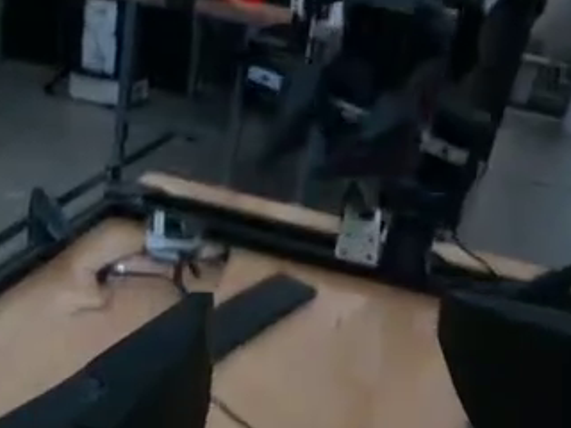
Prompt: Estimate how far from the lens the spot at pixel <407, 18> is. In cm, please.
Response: around 37.7 centimetres

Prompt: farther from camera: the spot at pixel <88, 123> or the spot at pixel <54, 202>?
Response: the spot at pixel <88, 123>

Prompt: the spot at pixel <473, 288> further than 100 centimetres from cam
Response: no

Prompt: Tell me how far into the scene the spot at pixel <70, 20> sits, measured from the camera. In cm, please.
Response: around 415.7 centimetres

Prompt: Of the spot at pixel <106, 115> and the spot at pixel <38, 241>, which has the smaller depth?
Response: the spot at pixel <38, 241>

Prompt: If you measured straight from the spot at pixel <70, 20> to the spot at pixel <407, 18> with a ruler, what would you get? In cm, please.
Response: around 431.0 centimetres

